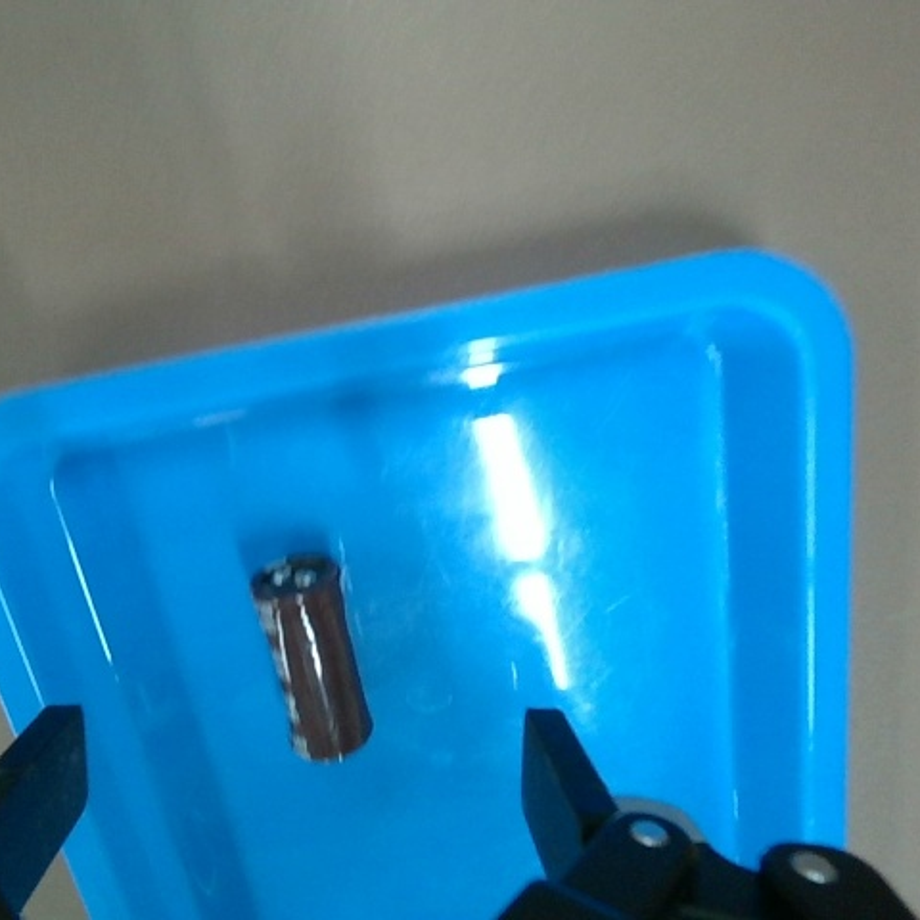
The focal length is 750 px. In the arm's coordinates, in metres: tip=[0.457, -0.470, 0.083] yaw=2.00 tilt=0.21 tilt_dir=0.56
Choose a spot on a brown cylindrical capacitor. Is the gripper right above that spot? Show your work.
Brown cylindrical capacitor: at (296, 593)
Going straight down, the gripper lands at: (310, 614)
Offset right in the image ≈ -0.004 m
Offset up in the image ≈ 0.005 m
Image right, in the arm's axes = (cos(yaw), sin(yaw)) = (cos(2.00), sin(2.00)) = (-0.416, 0.909)
Image up, in the arm's axes = (-sin(yaw), cos(yaw)) = (-0.909, -0.416)
Move = offset right × image right + offset up × image up = -0.004 × (-0.416, 0.909) + 0.005 × (-0.909, -0.416) = (-0.003, -0.006) m
Goal = tip + move = (0.457, -0.470) + (-0.003, -0.006) = (0.454, -0.476) m
Distance to move = √((-0.003)² + (-0.006)²) = 0.007 m
Lined up (within 0.02 m)? 0.007 < 0.02, so yes
